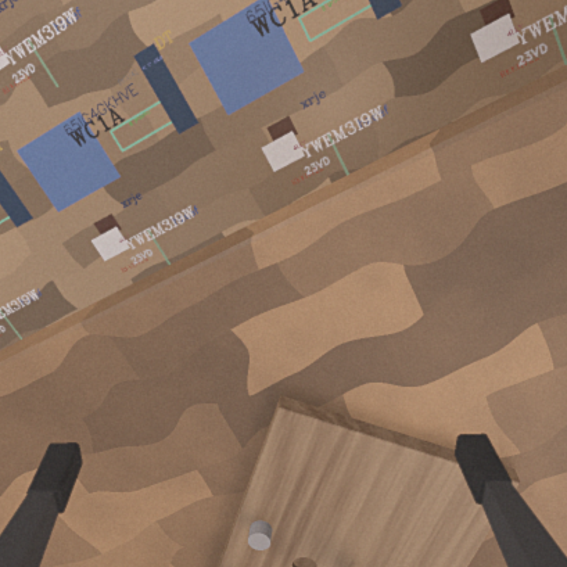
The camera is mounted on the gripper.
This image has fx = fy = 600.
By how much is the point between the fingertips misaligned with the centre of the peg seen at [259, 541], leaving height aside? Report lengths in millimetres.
147 millimetres

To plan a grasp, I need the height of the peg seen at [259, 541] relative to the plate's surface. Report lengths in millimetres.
9 millimetres

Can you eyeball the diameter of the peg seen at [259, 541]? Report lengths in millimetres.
12 millimetres

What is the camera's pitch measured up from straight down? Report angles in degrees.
23 degrees

